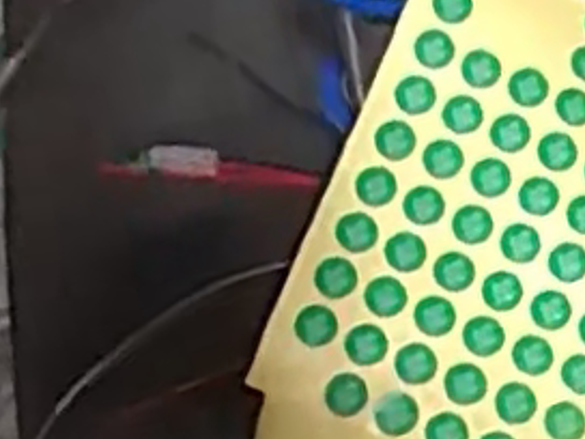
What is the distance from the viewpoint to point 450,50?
32.9 cm

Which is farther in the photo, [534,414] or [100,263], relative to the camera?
[100,263]

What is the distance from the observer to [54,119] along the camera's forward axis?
0.426m

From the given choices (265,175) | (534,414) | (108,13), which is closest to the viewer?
(534,414)

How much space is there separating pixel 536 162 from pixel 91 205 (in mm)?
140

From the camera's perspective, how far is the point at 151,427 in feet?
1.121

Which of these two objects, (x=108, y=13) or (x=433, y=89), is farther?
(x=108, y=13)

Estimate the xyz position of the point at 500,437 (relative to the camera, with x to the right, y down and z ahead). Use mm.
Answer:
(46, 49, 300)

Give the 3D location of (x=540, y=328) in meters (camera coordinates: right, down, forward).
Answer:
(0.058, 0.025, 0.312)

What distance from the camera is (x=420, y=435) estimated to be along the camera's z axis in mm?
302

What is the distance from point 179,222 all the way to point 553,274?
120mm

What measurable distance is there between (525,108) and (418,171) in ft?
0.099

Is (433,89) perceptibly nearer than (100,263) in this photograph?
Yes

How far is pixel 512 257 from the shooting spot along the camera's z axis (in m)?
0.316

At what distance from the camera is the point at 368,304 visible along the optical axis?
0.312 metres

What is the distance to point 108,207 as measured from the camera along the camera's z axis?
15.71 inches

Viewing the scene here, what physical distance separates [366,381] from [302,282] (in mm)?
28

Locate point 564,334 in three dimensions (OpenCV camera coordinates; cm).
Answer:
(6.3, 2.7, 31.0)

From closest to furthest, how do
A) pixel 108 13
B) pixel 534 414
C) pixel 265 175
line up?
1. pixel 534 414
2. pixel 265 175
3. pixel 108 13

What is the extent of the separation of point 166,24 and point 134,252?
9.2 cm

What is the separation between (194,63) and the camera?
42.6 cm

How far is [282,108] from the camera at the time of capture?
0.413 m
